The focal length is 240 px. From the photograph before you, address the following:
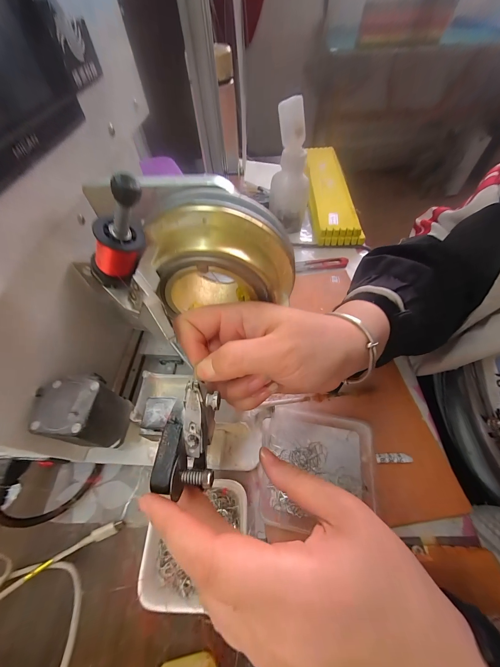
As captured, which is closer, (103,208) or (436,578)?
(103,208)

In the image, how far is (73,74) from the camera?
16.8 centimetres

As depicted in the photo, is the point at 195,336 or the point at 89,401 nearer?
the point at 195,336

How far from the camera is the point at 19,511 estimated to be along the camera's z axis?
23.4cm

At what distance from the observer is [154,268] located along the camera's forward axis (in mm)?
157

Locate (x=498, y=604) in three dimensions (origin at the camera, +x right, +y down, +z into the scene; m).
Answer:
(0.189, 0.206, 0.185)

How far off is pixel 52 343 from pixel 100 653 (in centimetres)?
24.5

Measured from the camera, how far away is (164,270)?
159mm

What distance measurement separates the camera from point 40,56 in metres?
0.14

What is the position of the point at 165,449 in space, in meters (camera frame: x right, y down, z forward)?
(-0.047, 0.065, 0.137)

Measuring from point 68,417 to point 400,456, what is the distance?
0.973 feet

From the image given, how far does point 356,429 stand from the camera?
262 mm

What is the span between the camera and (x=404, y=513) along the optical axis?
223 millimetres

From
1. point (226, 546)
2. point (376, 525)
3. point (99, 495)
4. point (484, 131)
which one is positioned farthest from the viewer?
point (484, 131)

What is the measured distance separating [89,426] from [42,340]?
88mm

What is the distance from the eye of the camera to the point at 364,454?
24.9cm

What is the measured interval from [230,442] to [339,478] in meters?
0.11

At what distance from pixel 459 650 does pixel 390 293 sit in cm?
19.8

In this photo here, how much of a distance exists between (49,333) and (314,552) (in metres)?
0.24

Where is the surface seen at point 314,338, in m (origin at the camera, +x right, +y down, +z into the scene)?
(0.039, 0.003, 0.147)

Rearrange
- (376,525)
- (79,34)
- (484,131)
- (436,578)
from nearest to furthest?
(376,525), (79,34), (436,578), (484,131)

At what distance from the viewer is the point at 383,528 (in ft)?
0.43

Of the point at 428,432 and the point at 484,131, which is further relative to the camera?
the point at 484,131
